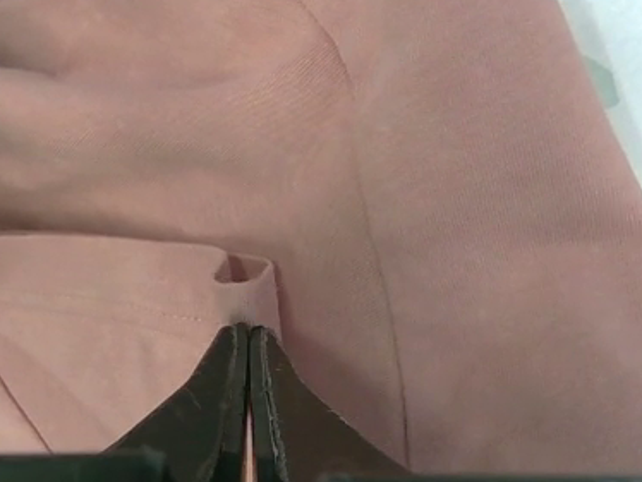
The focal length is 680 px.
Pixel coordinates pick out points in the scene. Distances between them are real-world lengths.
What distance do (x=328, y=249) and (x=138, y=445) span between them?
0.280 ft

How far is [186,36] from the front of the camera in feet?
0.54

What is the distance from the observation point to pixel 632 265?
143mm

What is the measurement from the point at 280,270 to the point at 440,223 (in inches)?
1.58

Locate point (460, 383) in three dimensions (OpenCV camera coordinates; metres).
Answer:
(0.032, 0.033, 0.156)

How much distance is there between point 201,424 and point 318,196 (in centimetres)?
7.9

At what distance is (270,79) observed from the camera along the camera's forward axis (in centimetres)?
15.5

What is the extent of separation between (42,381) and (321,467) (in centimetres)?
14.6

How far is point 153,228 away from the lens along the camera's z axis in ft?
0.57

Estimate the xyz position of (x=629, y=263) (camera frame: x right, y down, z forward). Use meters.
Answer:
(0.062, 0.005, 0.143)

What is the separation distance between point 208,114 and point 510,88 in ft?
0.22

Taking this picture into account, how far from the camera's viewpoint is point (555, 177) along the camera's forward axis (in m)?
0.14

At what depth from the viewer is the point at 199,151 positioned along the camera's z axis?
16.1cm

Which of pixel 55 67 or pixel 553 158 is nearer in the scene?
pixel 553 158

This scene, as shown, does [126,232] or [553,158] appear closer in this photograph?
[553,158]

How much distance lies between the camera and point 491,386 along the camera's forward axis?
0.15m

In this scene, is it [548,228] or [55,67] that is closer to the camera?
[548,228]

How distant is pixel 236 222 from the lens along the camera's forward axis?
0.17m

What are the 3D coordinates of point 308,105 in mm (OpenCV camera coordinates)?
(-3, -31, 155)

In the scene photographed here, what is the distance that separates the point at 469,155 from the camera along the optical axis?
0.477 feet

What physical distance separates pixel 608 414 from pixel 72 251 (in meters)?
0.14
